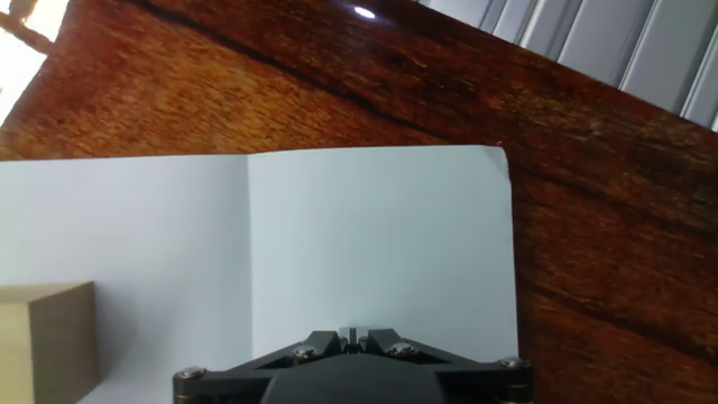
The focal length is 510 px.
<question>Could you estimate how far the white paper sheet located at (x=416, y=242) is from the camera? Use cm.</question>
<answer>Approx. 28.3 centimetres.</answer>
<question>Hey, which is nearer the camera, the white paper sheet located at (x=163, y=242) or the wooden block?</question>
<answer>The wooden block.</answer>
